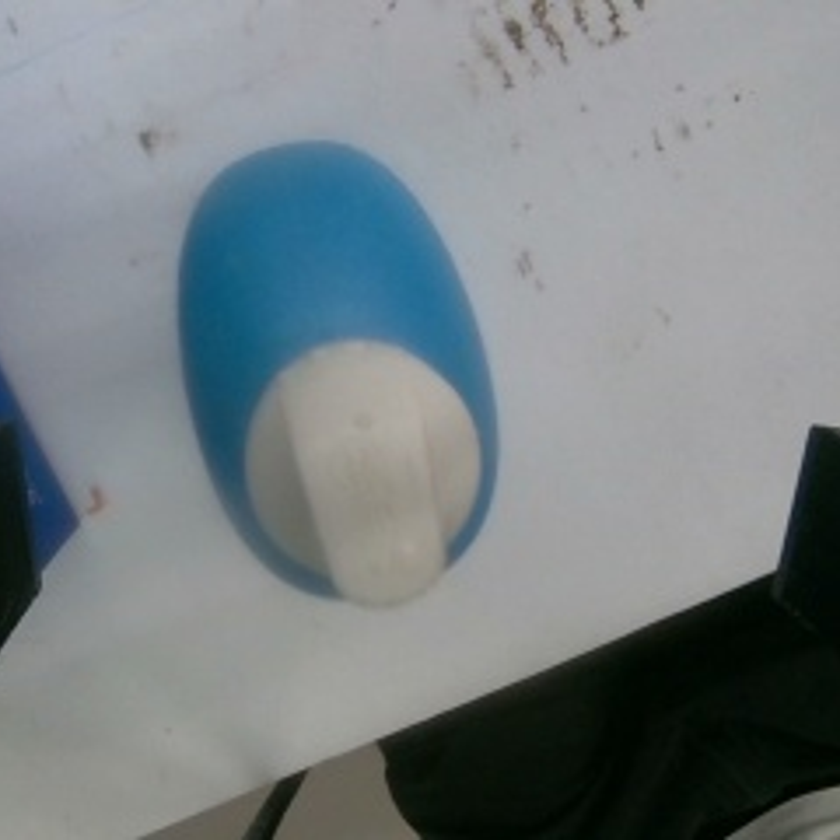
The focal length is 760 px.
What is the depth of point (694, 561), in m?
0.319
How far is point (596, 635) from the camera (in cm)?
32.4
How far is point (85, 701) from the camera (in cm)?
31.6
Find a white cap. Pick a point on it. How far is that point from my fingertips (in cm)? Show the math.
Where the fingertips would meet: at (394, 470), depth ≈ 11.4 cm
White cap: at (362, 446), depth ≈ 9.7 cm
Forward = object depth - fingertip depth = 9.7 - 11.4 = -1.7 cm
Right of the fingertips ≈ -0.5 cm
Down from the fingertips ≈ -0.4 cm
Distance = √(forward² + right² + down²) = √((-1.7)² + (-0.5)² + (-0.4)²) = 1.8 cm
